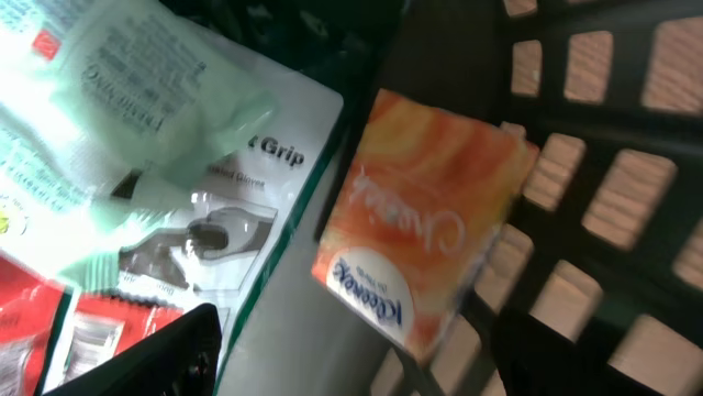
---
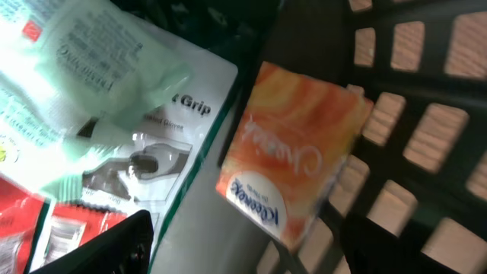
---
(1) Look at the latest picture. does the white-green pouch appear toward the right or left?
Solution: Left.
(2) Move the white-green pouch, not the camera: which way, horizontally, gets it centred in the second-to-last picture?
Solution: Right.
